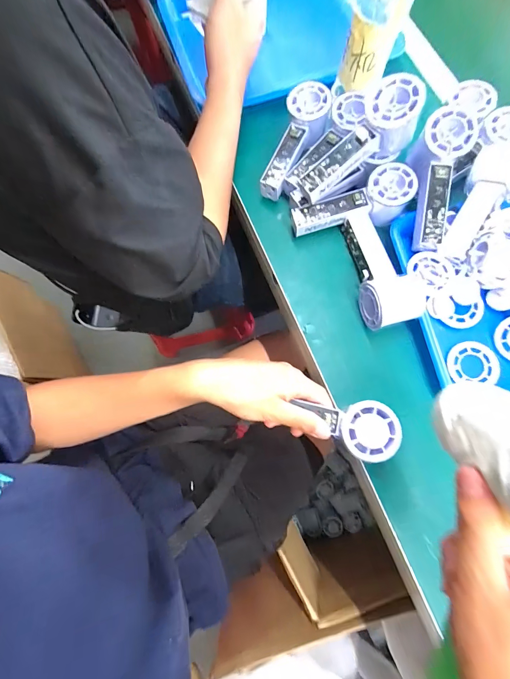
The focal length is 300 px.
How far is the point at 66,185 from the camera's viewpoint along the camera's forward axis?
0.751ft

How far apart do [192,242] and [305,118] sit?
242 mm

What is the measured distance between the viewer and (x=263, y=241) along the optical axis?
1.438 feet

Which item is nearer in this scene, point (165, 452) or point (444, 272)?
point (444, 272)

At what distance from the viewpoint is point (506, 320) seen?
366 millimetres

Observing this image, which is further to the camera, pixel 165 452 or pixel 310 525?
pixel 310 525

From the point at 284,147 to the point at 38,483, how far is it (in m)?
0.475

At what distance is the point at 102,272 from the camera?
1.035 feet

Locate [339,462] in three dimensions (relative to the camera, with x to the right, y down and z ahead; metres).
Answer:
(0.260, 0.382, 0.937)

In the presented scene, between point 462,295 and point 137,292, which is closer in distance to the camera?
point 137,292

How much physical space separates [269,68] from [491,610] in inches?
27.36

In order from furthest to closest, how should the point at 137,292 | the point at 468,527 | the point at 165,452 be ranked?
the point at 165,452 → the point at 137,292 → the point at 468,527

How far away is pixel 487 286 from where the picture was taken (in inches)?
14.72

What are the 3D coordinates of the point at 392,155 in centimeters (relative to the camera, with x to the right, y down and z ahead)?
(17.2, -23.0, 37.9)

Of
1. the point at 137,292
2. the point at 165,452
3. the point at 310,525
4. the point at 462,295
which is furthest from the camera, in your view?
the point at 310,525

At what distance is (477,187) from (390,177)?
105 millimetres

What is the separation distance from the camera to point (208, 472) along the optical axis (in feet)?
1.644

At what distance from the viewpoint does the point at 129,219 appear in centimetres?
27.0

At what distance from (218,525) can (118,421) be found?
241 millimetres

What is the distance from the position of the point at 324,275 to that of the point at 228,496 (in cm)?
36.4

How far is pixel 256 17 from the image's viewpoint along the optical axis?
0.361 meters

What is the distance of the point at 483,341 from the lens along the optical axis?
37.0cm

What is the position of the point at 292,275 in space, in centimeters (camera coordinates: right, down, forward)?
(5.1, -8.7, 40.9)
